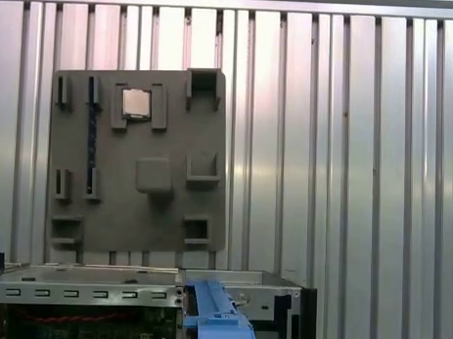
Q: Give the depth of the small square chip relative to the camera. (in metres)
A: 0.457 metres or so.
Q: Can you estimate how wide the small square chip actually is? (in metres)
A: About 0.032 metres across.
